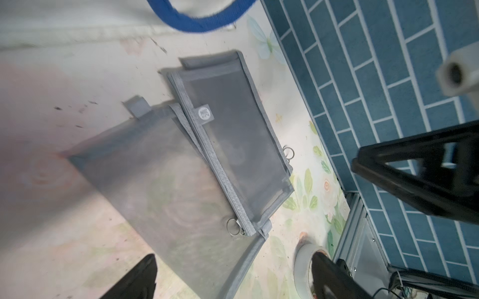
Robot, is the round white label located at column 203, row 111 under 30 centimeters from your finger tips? Yep
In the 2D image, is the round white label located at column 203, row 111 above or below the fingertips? Above
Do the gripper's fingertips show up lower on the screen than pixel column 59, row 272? Nope
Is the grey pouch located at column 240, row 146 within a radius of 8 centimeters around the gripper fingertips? Nope
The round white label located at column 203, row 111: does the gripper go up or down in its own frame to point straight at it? Up
